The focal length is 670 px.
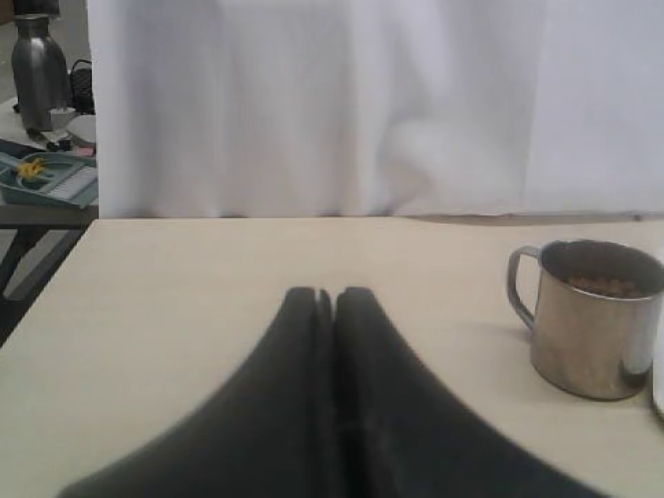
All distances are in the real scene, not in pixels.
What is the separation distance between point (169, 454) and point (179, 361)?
1.460ft

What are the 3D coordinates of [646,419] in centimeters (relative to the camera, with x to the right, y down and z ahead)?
(19.9, 10.6, 44.0)

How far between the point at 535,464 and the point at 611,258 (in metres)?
0.46

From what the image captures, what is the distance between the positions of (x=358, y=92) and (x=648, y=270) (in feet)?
0.98

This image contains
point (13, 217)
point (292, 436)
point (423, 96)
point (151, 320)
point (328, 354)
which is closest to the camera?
point (292, 436)

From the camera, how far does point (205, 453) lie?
0.222 feet

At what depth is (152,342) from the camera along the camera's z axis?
519 mm

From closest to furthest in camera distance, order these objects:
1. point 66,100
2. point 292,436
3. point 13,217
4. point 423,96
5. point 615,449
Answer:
point 292,436
point 615,449
point 423,96
point 13,217
point 66,100

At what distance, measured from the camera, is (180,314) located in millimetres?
553

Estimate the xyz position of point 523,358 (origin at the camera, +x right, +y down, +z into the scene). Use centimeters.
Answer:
(13.8, 7.8, 49.6)

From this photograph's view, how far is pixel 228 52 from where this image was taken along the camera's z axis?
24.61 inches

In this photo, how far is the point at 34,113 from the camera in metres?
1.02

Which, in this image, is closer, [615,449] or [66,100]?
[615,449]

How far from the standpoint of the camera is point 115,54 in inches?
24.88

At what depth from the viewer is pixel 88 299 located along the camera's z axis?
0.58 m

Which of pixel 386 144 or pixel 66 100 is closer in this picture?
pixel 386 144

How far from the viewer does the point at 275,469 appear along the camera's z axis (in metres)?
0.06

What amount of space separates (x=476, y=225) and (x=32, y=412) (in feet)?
1.43

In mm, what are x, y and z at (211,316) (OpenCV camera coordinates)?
(-96, 53, 550)

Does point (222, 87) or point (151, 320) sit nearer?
point (151, 320)

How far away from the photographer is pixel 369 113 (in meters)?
0.64

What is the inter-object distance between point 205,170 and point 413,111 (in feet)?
0.72

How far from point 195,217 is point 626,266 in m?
0.42
